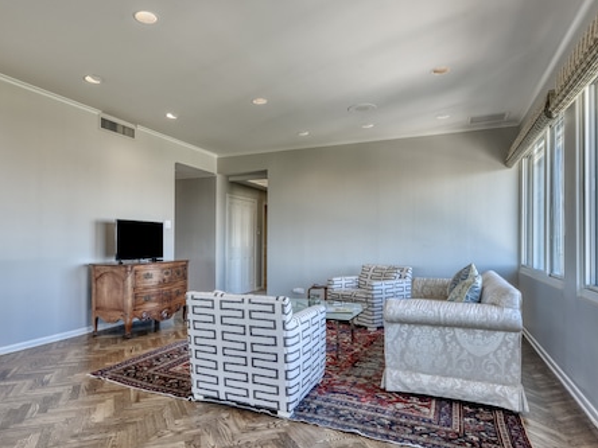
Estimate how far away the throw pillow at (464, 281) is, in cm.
315.7
